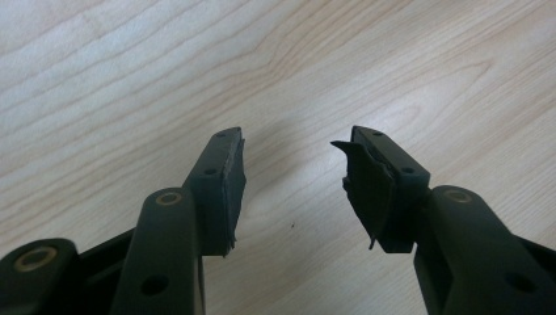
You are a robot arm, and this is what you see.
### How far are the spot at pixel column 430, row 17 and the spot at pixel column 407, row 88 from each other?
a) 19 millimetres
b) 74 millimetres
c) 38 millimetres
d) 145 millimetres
c

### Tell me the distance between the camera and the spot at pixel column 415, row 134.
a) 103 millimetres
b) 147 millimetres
b

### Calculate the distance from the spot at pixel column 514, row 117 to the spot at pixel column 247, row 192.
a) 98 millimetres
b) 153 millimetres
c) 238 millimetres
b

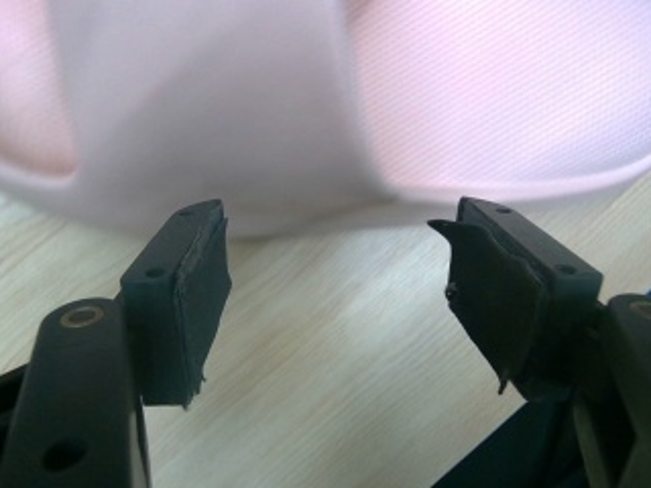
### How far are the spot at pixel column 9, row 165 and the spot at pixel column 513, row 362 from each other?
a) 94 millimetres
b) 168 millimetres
b

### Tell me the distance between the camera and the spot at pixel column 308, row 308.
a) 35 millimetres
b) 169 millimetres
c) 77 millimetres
b

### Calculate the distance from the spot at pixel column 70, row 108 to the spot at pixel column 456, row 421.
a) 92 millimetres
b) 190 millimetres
b

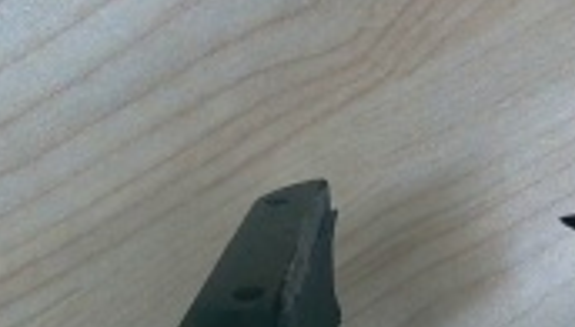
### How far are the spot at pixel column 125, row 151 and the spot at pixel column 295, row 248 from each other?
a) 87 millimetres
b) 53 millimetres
b

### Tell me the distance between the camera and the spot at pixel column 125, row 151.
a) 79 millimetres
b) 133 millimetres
b

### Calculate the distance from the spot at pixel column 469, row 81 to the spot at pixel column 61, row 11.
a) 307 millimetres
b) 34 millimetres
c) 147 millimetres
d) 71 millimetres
d

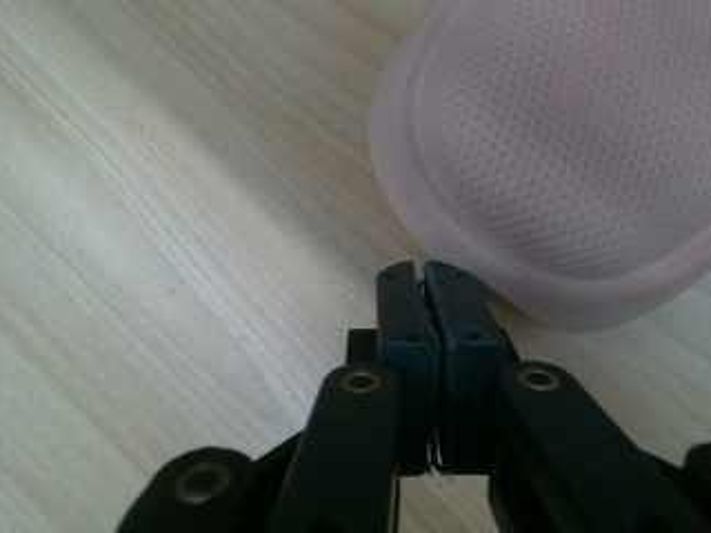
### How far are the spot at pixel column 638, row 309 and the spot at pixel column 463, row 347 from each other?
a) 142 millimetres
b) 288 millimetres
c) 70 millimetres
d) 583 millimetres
c

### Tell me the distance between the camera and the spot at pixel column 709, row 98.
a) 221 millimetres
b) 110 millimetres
b

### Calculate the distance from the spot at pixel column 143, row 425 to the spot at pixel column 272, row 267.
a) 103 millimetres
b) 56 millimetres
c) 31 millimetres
b

